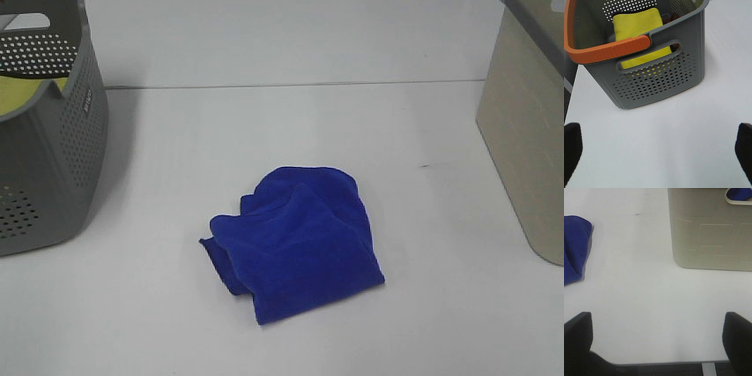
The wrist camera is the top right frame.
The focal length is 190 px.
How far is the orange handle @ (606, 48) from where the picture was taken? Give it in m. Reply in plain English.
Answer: The z-distance from the camera to the orange handle @ (606, 48) is 0.284 m.
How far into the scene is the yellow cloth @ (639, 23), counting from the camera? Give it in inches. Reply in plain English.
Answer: The camera is separated from the yellow cloth @ (639, 23) by 20.9 in.
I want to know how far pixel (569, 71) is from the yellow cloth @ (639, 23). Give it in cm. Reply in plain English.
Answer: From pixel (569, 71) to the yellow cloth @ (639, 23) it is 39.2 cm.
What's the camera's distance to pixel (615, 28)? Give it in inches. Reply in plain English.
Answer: The camera is separated from pixel (615, 28) by 21.4 in.
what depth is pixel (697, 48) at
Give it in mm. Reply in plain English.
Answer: Relative to the camera, pixel (697, 48) sits at a depth of 336 mm.
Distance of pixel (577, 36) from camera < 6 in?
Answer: No
